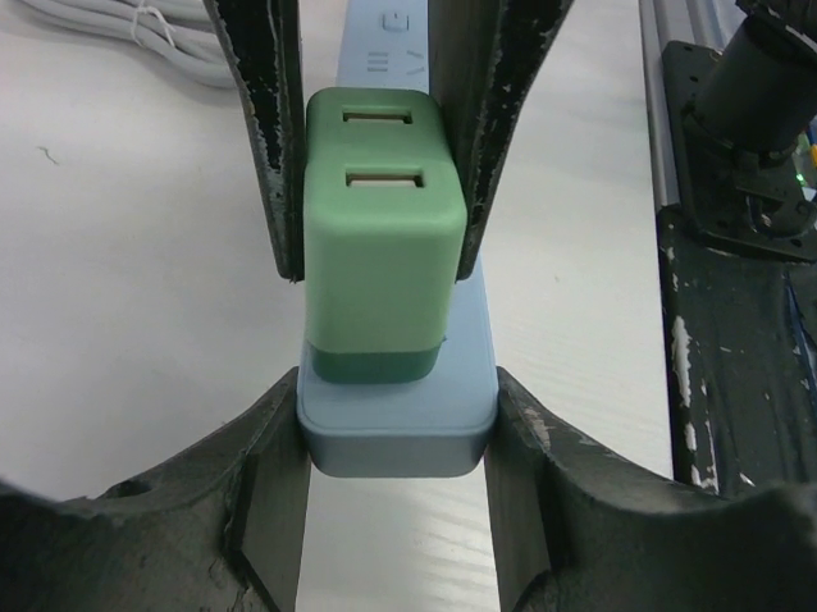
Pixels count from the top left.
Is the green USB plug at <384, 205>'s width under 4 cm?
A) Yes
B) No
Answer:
A)
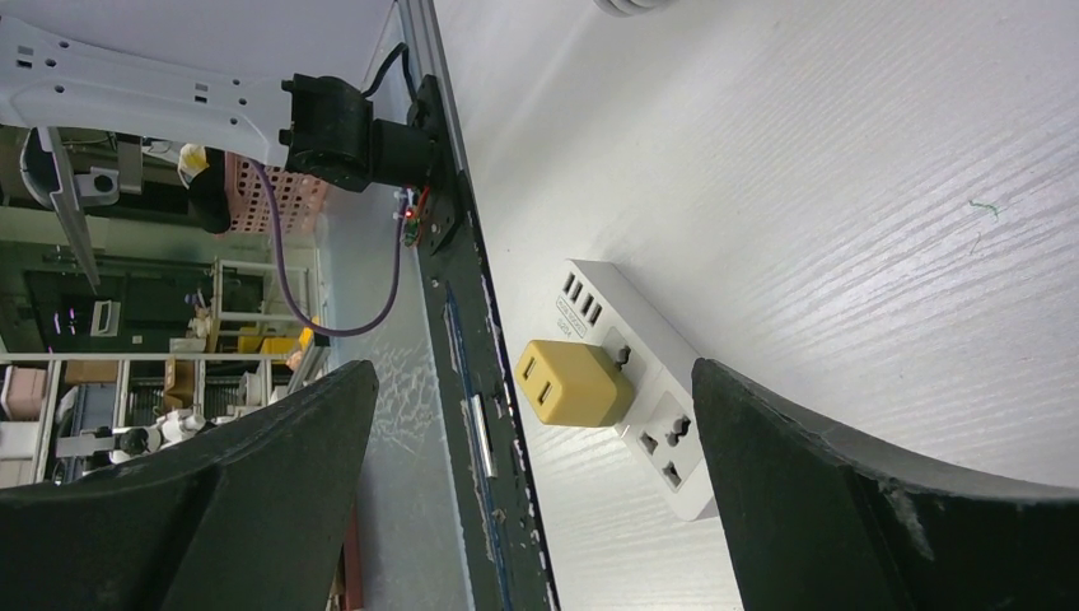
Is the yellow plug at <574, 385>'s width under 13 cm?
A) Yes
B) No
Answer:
A)
